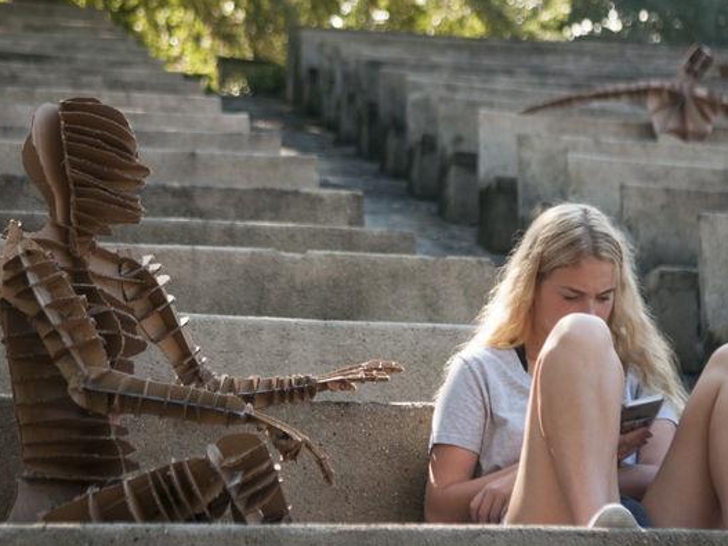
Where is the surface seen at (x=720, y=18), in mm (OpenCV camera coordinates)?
(3409, -2431, 16054)

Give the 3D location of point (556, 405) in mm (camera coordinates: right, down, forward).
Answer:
(371, 256, 3241)

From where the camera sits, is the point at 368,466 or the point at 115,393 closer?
the point at 115,393

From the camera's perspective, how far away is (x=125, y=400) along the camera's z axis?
273cm

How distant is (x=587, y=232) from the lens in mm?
3713

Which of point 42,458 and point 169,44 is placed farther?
point 169,44

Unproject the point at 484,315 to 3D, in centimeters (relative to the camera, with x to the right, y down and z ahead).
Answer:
(29, 10, 404)

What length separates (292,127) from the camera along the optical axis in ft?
38.1

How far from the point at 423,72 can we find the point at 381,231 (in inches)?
194

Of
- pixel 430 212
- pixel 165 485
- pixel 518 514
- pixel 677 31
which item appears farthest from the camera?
pixel 677 31

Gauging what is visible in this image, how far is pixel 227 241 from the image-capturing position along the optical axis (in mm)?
5493

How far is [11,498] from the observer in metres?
3.48

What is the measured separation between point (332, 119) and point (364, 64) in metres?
1.02

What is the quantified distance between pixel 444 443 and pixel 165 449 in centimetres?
60

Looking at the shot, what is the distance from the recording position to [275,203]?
6.09 metres

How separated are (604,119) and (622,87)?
2.32 feet

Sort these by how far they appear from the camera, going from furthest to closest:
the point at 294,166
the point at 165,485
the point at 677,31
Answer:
1. the point at 677,31
2. the point at 294,166
3. the point at 165,485

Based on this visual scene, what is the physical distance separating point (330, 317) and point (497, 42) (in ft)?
28.9

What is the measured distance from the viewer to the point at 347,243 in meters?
5.60

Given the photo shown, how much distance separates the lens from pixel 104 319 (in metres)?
2.96

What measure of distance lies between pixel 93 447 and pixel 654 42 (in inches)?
554

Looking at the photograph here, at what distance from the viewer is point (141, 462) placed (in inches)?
142

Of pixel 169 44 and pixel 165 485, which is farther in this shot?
pixel 169 44
